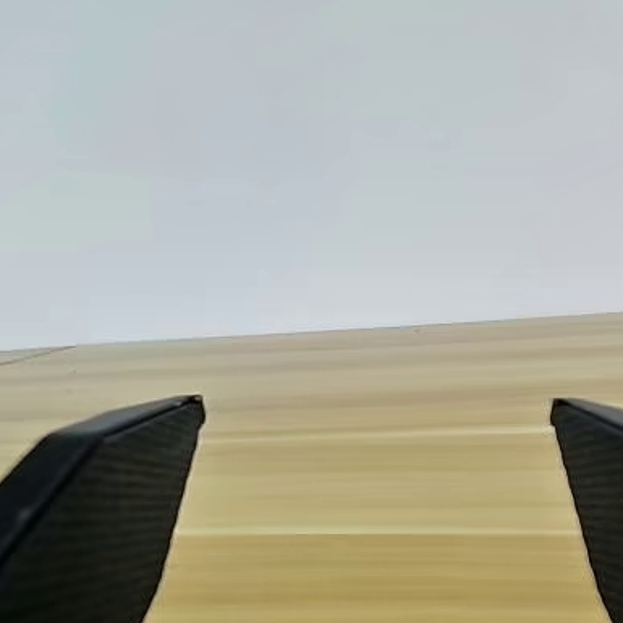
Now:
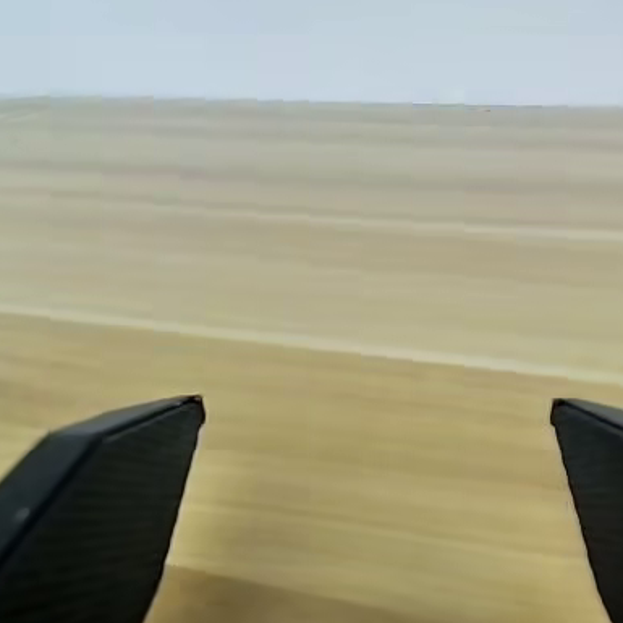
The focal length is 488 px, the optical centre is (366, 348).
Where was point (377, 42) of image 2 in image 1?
[307, 283]
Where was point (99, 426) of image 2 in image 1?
on the gripper
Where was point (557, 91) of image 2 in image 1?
[439, 306]
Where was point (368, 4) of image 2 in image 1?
[297, 260]
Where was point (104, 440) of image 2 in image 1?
on the gripper
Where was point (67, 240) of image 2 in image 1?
hidden
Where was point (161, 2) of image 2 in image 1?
[145, 266]
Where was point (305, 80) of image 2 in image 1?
[255, 309]
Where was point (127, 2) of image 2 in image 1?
[119, 267]
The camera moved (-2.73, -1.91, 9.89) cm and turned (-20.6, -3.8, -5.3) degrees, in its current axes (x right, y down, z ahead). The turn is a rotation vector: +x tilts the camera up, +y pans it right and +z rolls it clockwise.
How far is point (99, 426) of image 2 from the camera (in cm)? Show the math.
In image 1: it moves with the camera, so can't triangulate
Estimated depth ≈ 7.0 cm
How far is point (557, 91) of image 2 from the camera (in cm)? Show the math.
In image 1: (439, 306)
Lens distortion: small
With the camera's turn undone = (439, 306) rotated by (20.6, 3.8, 5.3) degrees = (495, 123)
Parallax in x = 495 - 557 = -62 px
Pixels from centre = 495 - 366 = 129 px
Depth = (focal length × move right - pixels from centre × move ahead) / parallax = (488 × (-2.73) - 129 × 9.89) / (-62) = (-1332.24 - 1275.81) / (-62) = -2608.05 / (-62) = 42.1 cm
